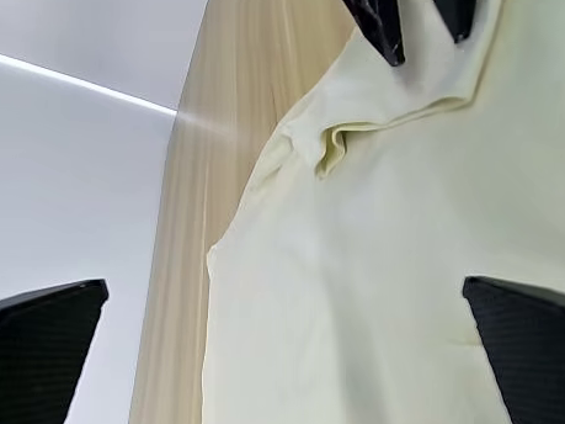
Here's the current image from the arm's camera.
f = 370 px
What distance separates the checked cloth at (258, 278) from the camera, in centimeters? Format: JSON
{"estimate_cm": null}
Judging from the image, how far is point (369, 388) from point (62, 62), in centimeters? Format: JSON
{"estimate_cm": 100.2}
Report the depth value at point (436, 387). (in centimeters) Format: JSON
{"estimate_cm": 13.3}
